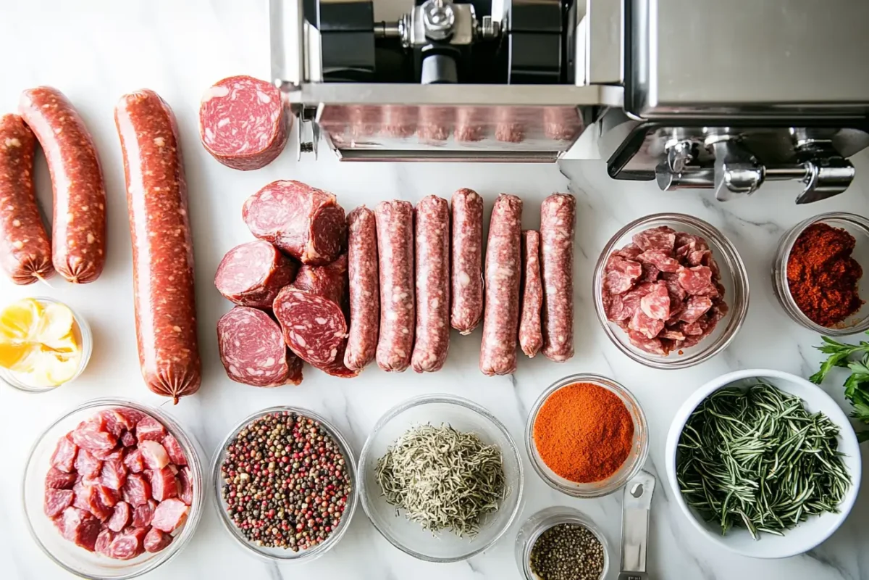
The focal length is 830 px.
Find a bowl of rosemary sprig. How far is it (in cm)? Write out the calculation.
Position in the image: (763, 462)
Endpoints: (678, 412), (846, 513)
Apparent size = sqrt((846 - 678)**2 + (513 - 412)**2) = 196 px
Actual size ~ 13.4 cm
Depth = focal length * actual size / apparent size = 830 * 13.4 / 196 = 56.7 cm
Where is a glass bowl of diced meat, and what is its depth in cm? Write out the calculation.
Position in the image: (670, 291)
Endpoints: (618, 231), (720, 349)
Apparent size = sqrt((720 - 618)**2 + (349 - 231)**2) = 156 px
Actual size ~ 10.8 cm
Depth = focal length * actual size / apparent size = 830 * 10.8 / 156 = 57.5 cm
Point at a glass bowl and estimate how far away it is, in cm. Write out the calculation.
Position in the image: (414, 531)
Endpoints: (435, 395), (442, 562)
Apparent size = sqrt((442 - 435)**2 + (562 - 395)**2) = 167 px
Actual size ~ 11.8 cm
Depth = focal length * actual size / apparent size = 830 * 11.8 / 167 = 58.6 cm
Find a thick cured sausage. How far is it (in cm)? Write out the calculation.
Position in the image: (159, 245)
Endpoints: (143, 88), (174, 399)
Apparent size = sqrt((174 - 143)**2 + (399 - 88)**2) = 313 px
Actual size ~ 21.1 cm
Depth = focal length * actual size / apparent size = 830 * 21.1 / 313 = 56.0 cm
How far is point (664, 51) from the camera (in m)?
0.430
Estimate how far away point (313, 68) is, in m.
0.450
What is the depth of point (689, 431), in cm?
57.7
